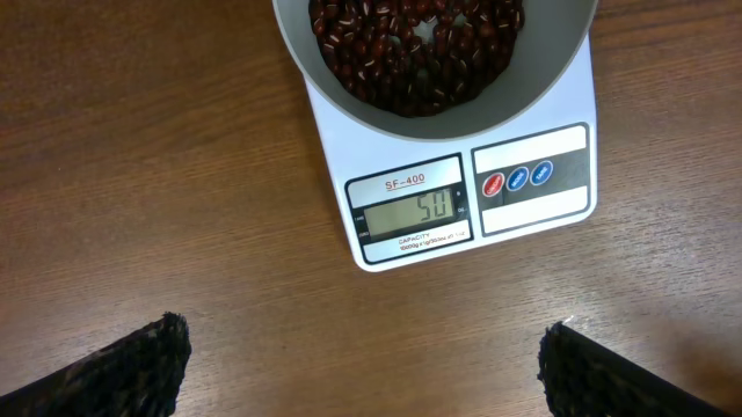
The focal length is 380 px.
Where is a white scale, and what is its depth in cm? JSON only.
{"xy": [444, 197], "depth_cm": 22.0}
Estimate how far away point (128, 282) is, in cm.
24.3
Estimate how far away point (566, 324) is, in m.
0.270
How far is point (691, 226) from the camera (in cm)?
25.2
